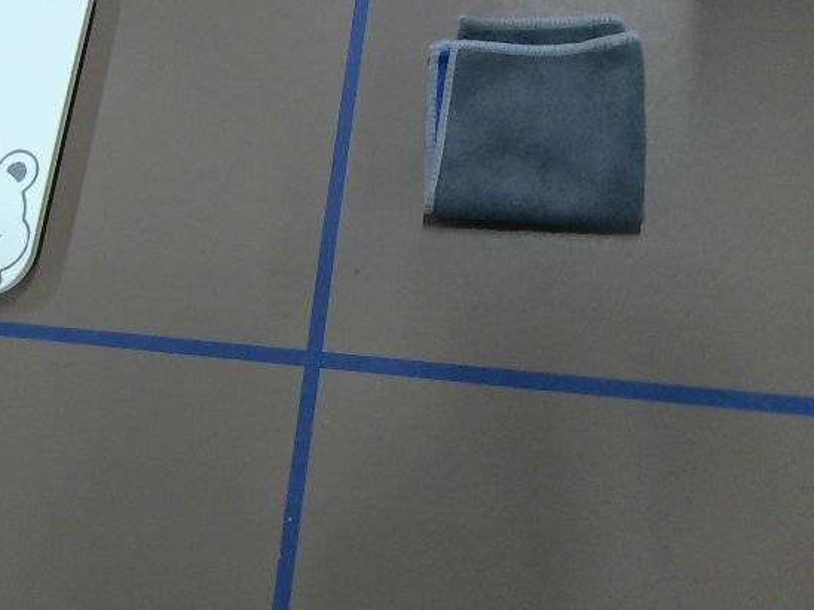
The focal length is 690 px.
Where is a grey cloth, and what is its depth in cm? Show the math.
Position in the image: (535, 98)
Edges: (426, 118), (643, 124)
Apparent size = √((643 − 426)² + (124 − 118)²) = 217 px
Physical size ≈ 12.8 cm
Depth = focal length × physical size / apparent size = 690 × 12.8 / 217 = 40.7 cm
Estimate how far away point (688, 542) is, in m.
0.352
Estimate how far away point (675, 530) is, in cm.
35.4
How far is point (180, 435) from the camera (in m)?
0.423
